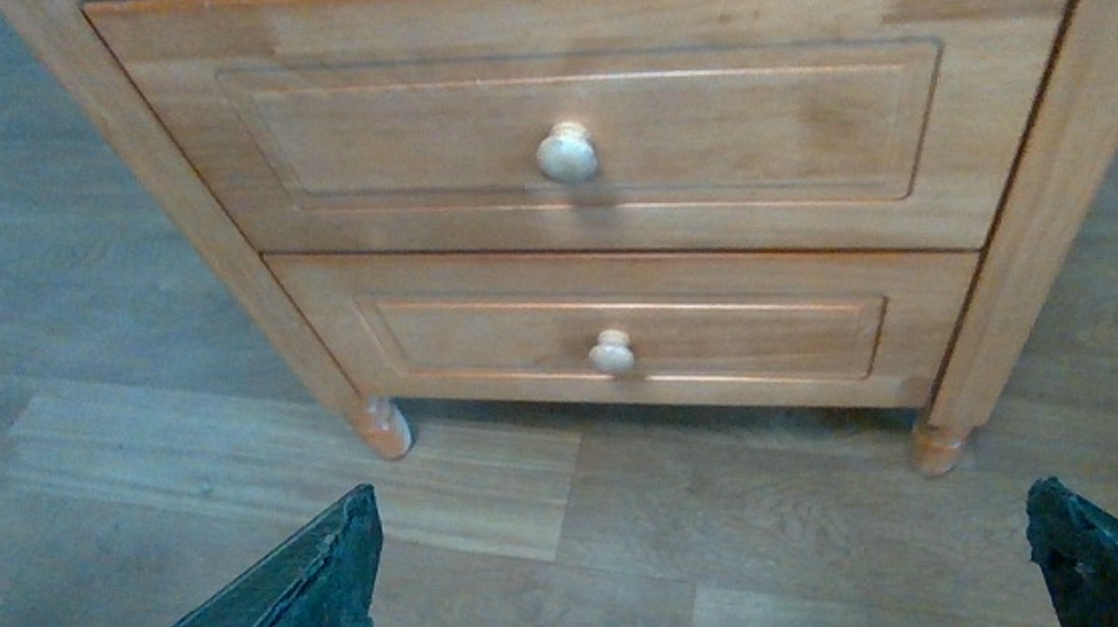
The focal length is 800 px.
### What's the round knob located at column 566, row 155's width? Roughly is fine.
Approximately 1in

